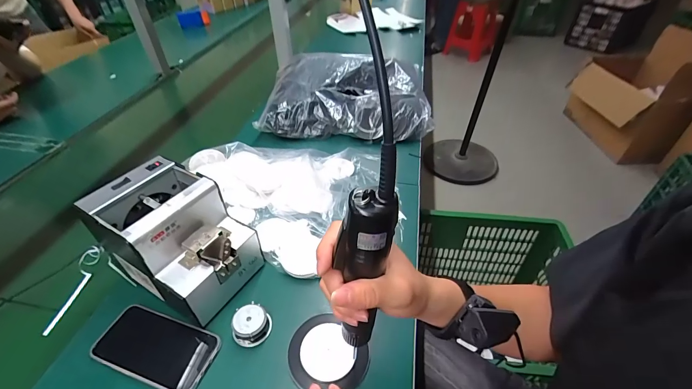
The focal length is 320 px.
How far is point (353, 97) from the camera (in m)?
0.780
